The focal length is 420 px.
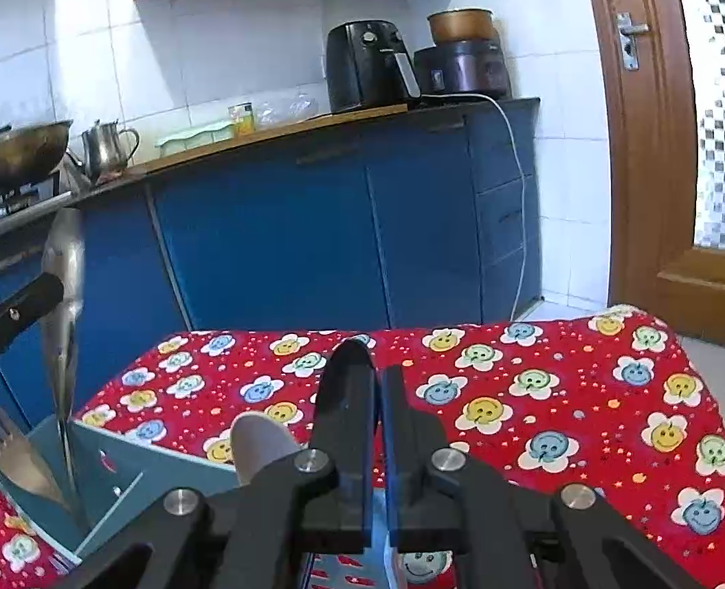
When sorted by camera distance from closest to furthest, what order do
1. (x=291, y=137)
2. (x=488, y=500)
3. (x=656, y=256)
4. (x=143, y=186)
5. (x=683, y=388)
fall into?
1. (x=488, y=500)
2. (x=683, y=388)
3. (x=143, y=186)
4. (x=291, y=137)
5. (x=656, y=256)

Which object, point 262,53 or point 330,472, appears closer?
point 330,472

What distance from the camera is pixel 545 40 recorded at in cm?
111.8

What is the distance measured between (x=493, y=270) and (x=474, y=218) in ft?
0.677

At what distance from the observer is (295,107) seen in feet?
3.421

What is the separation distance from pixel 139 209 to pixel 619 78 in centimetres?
130.8

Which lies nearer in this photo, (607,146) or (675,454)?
(675,454)

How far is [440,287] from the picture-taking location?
3.824 ft

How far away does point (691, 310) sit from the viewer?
3.490 feet

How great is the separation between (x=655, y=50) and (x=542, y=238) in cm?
81.6

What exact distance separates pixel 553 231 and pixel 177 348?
1359 millimetres

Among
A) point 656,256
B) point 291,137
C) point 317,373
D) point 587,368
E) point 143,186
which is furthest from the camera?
point 656,256

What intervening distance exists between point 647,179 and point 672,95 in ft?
0.927

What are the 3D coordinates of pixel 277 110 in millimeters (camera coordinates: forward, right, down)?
(1038, -231, -489)

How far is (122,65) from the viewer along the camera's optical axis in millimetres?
911

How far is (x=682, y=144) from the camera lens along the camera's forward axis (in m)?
0.916

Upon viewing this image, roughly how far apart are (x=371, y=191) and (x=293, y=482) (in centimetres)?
90.0

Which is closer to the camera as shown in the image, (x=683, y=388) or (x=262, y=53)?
(x=683, y=388)

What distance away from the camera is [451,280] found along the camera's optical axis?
1188mm

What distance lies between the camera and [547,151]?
1.311m

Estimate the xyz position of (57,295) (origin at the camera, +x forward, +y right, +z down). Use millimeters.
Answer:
(178, -159, 3)

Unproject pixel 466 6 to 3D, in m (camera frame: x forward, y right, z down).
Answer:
(1.267, 0.383, -1.067)

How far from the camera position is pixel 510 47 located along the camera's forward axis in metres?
1.226
